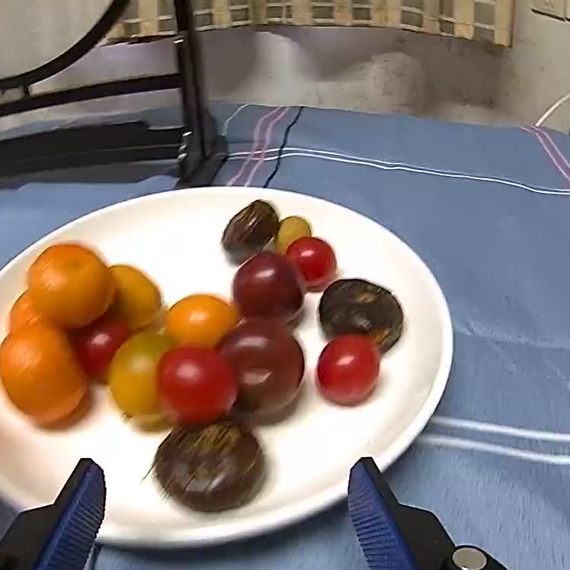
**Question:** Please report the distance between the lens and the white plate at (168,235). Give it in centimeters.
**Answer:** 31.6 cm.

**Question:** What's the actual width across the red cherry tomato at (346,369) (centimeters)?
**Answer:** 2.7 cm.

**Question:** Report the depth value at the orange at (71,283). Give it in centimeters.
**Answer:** 20.0 cm.

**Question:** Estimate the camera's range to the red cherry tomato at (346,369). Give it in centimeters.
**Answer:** 19.4 cm.

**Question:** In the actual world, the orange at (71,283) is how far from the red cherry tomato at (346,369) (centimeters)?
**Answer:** 12.6 cm.

